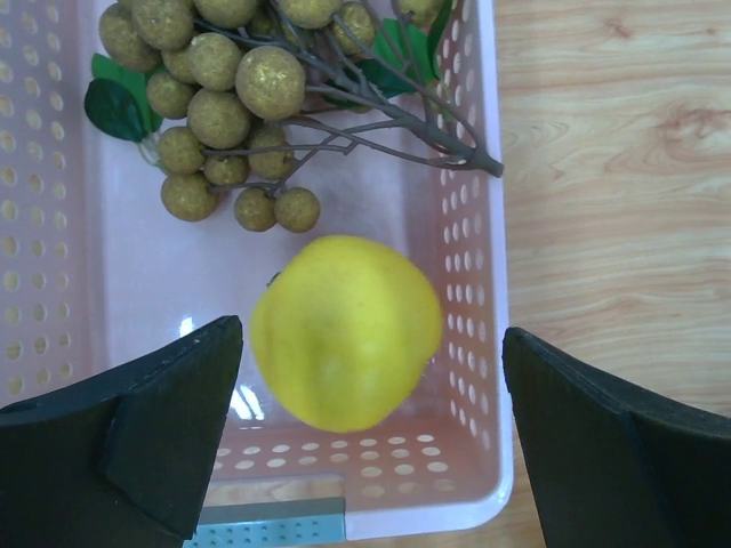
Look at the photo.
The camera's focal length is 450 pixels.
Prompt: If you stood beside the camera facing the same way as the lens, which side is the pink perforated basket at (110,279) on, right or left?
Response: left

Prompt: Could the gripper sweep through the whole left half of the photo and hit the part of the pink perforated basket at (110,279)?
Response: yes

